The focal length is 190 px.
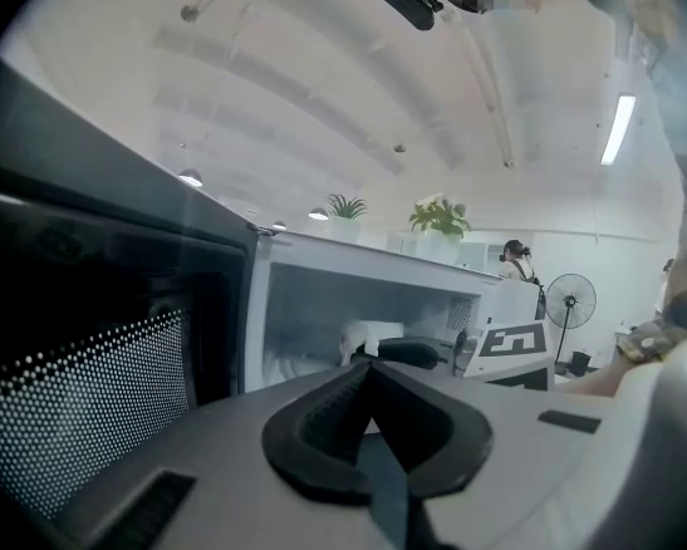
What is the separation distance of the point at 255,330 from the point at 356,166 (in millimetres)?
4619

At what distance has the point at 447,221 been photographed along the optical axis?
27.9cm

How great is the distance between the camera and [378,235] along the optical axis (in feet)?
14.876

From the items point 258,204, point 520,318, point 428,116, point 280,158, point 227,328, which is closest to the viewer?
point 227,328

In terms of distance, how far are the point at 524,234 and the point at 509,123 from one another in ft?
5.924

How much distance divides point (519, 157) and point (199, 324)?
4.077 meters

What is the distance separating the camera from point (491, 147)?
87.59 inches

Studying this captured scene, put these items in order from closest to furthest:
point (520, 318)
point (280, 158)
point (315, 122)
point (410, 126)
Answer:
point (520, 318) → point (410, 126) → point (315, 122) → point (280, 158)

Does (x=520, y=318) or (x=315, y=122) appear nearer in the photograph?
(x=520, y=318)

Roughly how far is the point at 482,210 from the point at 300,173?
4187mm

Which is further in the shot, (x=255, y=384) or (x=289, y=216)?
(x=289, y=216)

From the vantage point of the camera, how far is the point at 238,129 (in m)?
2.990

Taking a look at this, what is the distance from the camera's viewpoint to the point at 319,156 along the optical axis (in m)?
3.781

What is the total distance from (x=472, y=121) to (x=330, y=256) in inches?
135.89

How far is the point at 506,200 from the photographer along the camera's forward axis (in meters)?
2.451

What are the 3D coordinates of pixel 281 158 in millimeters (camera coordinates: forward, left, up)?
(3864, 1471, 2644)

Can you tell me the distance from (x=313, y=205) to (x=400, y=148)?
3445mm

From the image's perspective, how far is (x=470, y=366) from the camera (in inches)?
4.86

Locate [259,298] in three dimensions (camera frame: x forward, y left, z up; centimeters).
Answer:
(17.4, 8.0, -2.2)

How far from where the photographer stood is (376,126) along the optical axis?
8.918ft

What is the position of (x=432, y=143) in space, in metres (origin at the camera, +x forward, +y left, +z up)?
(2.699, -1.547, 2.351)

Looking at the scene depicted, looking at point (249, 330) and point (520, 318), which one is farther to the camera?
point (520, 318)

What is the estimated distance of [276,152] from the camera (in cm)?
366.3
